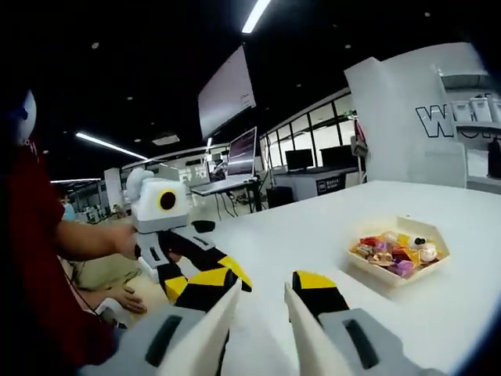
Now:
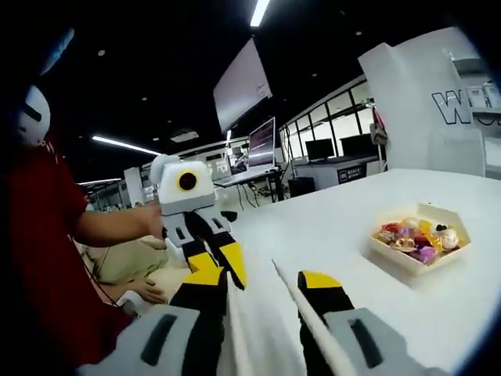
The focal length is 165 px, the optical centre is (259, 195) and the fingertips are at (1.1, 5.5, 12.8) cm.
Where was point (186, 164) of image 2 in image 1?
[166, 183]
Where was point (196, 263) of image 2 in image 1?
[172, 285]
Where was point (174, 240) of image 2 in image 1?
[148, 260]
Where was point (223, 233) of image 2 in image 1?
[212, 249]
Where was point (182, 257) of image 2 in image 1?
[157, 278]
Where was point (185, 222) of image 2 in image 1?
[159, 242]
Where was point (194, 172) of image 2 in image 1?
[174, 192]
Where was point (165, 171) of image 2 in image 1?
[144, 188]
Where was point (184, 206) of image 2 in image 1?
[162, 224]
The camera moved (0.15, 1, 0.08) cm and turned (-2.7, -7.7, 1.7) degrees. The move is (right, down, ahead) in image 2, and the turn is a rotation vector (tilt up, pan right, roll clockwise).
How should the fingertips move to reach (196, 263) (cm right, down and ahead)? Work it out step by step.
Same point in image 1: (172, 285)
Lens distortion: too large to triangulate
Depth: about 13.3 cm
Right of the camera: about -5.7 cm
Down from the camera: about 6.2 cm
From the fingertips = (right, down, depth) - fingertips = (-5.7, 6.2, 13.3) - (1.1, 5.5, 12.8) = (-6.8, 0.7, 0.5) cm
Would the fingertips close on that exact spot? no
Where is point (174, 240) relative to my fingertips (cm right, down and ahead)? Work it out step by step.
Same point in image 1: (148, 260)
Lens distortion: too large to triangulate
Depth: about 15.5 cm
Right of the camera: about -9.1 cm
Down from the camera: about 4.8 cm
From the fingertips = (right, down, depth) - fingertips = (-9.1, 4.8, 15.5) - (1.1, 5.5, 12.8) = (-10.2, -0.7, 2.7) cm
Would the fingertips close on that exact spot? no
